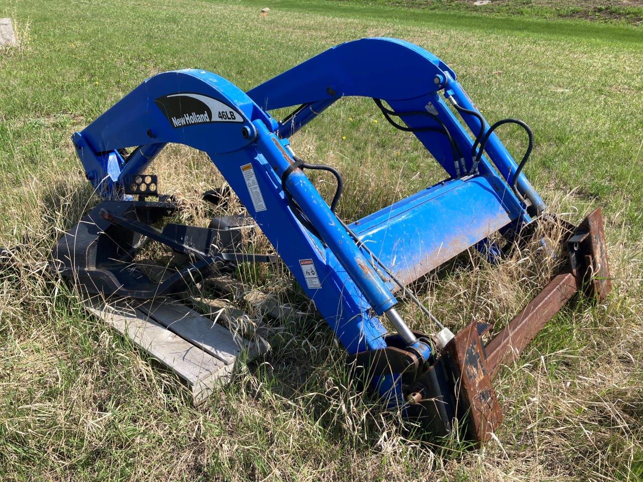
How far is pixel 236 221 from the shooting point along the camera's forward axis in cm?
351

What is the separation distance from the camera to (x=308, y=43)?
14875 millimetres

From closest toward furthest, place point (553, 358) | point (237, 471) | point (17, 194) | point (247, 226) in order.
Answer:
point (237, 471) < point (553, 358) < point (247, 226) < point (17, 194)

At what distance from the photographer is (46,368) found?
265 centimetres

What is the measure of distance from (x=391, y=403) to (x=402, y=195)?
239 cm

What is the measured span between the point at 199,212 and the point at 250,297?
3.88 feet

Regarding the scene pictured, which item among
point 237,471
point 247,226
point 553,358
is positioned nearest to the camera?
point 237,471

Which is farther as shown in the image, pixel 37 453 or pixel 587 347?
pixel 587 347

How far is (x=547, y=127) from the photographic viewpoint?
6898mm

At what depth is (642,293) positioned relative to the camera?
324 cm

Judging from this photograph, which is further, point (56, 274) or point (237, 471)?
point (56, 274)

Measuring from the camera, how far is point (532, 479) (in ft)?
7.02

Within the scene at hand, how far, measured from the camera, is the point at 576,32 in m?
20.8

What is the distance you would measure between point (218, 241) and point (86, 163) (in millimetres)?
1171

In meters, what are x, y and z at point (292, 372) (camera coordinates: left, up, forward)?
(0.15, -0.69, 2.72)

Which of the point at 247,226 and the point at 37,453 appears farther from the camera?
the point at 247,226

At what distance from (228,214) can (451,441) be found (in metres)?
2.52

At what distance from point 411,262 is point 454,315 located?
1.69 feet

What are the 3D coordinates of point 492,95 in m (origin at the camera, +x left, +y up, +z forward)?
(-2.94, 2.51, 8.88)

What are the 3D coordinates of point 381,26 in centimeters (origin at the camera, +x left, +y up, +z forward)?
(-228, 819, 1970)

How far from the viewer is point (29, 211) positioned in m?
3.80

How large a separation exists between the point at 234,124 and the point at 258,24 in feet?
60.9

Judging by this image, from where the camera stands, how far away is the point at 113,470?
2.16m
